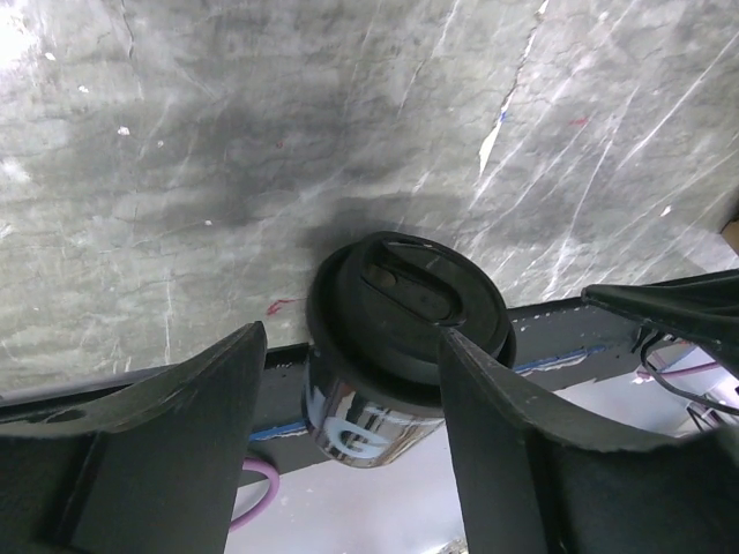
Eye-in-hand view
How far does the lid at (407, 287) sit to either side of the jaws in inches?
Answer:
right 0.9
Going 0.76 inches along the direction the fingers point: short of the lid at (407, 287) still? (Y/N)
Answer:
Y
